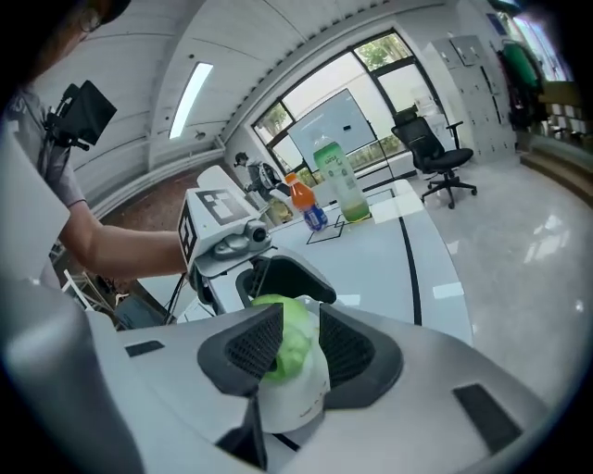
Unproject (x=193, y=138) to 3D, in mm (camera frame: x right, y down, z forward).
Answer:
(-2149, -2045, 2142)

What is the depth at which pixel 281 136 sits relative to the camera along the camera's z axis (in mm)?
2701

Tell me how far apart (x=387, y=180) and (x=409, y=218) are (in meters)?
2.57

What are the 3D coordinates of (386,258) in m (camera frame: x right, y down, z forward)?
(0.134, 0.032, 0.187)

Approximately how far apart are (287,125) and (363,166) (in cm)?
179.6

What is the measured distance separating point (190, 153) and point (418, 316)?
3515 millimetres

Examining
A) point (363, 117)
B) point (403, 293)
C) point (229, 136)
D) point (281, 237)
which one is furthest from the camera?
point (229, 136)

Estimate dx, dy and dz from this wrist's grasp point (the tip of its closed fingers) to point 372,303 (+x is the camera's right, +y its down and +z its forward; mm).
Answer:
(99, 27, 42)

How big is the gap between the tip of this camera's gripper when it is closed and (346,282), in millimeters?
123

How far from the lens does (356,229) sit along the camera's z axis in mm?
289

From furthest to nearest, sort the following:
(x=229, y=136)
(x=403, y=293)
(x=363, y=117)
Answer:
1. (x=229, y=136)
2. (x=363, y=117)
3. (x=403, y=293)

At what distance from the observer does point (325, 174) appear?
10.59 inches

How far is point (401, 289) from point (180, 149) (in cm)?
374.7

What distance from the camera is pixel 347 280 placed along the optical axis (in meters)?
0.20

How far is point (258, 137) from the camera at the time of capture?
2817 millimetres

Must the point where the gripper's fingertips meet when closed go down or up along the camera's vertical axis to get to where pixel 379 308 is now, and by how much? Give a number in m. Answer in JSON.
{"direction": "down", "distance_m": 0.030}

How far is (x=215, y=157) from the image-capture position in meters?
2.94

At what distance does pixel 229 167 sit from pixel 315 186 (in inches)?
94.55

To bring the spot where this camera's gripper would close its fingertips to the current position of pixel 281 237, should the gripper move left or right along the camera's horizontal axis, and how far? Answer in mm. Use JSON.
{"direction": "left", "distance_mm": 54}

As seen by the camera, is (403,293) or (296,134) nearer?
(403,293)

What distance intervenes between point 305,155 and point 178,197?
8.562 ft

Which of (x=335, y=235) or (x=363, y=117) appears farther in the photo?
(x=363, y=117)

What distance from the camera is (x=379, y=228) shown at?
24.8 cm

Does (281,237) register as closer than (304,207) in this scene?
No

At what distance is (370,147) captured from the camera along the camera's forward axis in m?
2.22

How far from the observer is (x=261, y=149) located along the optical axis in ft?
9.39

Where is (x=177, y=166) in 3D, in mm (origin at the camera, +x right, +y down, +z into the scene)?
(-2351, -1396, 2080)
